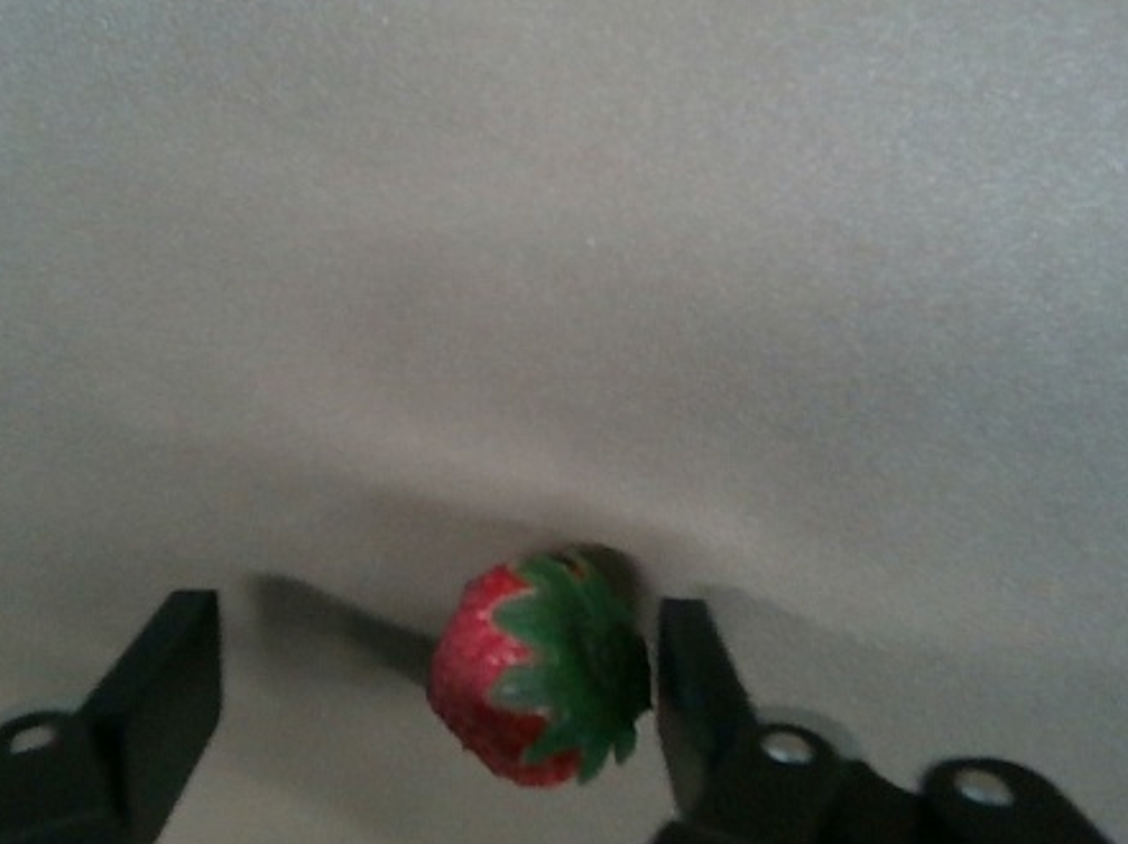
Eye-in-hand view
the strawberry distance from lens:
5.3 inches
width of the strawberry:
1.3 inches
